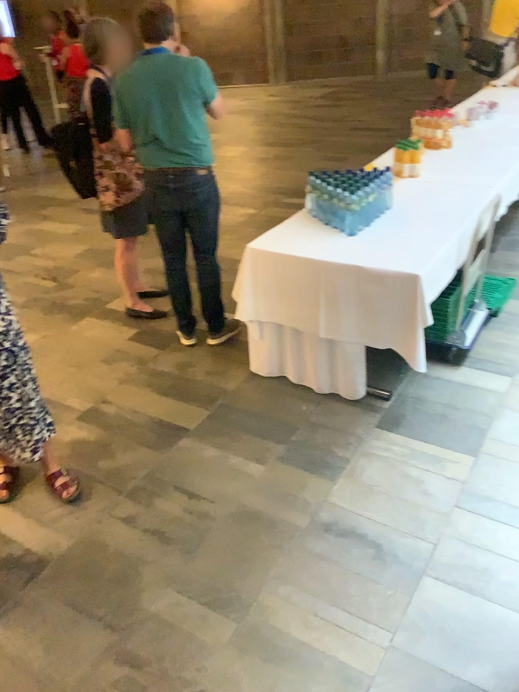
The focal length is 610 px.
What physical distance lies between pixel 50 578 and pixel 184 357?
1.50 meters

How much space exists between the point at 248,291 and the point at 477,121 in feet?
8.87

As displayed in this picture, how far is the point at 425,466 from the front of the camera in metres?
2.57

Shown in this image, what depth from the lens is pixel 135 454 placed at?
2.79 m

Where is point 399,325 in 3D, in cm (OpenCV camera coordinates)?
(61, -9, 264)

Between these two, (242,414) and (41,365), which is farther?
(41,365)

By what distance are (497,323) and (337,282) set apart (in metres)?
1.43

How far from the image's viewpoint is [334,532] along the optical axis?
232cm

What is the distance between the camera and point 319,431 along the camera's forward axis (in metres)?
2.82

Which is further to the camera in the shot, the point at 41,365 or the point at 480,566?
the point at 41,365

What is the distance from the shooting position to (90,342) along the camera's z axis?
3684 millimetres

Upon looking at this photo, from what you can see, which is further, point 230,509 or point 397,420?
point 397,420

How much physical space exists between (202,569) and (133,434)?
0.89 meters

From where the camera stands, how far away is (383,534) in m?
2.28

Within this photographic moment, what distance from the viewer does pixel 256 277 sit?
9.42 ft

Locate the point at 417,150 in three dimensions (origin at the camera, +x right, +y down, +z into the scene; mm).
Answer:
(1021, -1264, 3941)

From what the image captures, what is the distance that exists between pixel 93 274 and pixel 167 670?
10.6 feet

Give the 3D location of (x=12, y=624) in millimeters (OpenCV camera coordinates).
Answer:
(-838, 944, 2082)

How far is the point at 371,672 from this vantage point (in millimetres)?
1840

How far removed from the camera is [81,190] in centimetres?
334

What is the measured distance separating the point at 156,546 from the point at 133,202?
1847 mm

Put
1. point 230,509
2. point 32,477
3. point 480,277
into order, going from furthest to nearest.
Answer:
point 480,277 > point 32,477 > point 230,509

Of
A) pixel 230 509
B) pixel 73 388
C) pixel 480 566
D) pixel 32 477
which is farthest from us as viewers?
pixel 73 388
